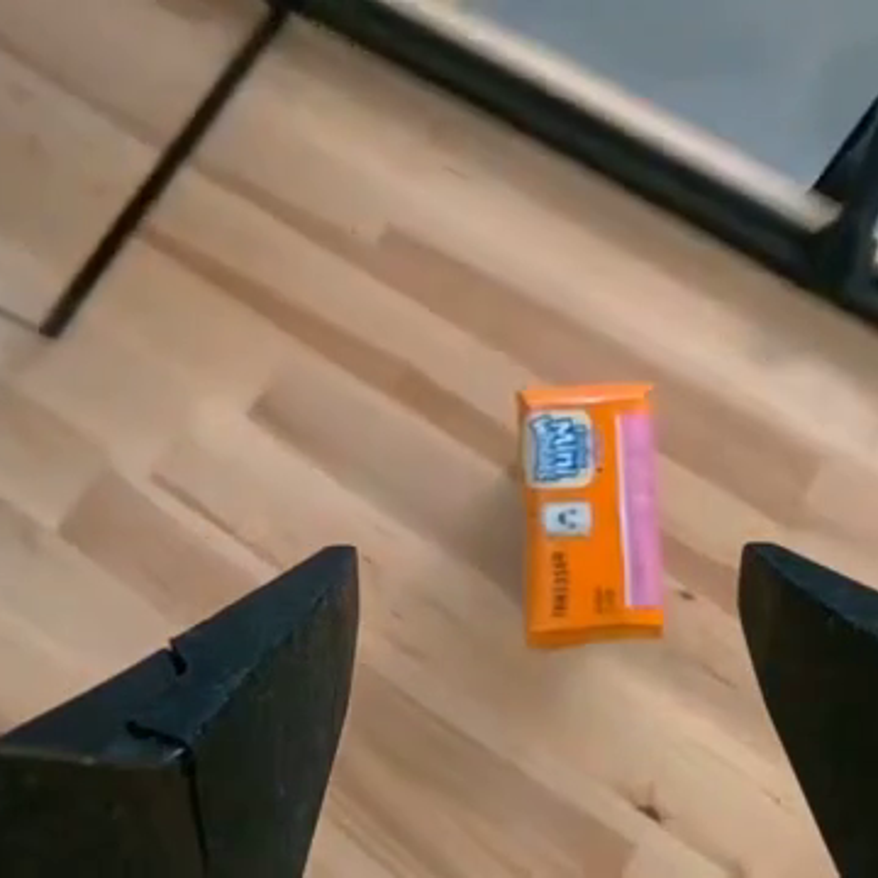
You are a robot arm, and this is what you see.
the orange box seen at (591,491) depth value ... 8.9 inches.
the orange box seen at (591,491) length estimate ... 2.8 inches.
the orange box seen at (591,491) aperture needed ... 1.4 inches.
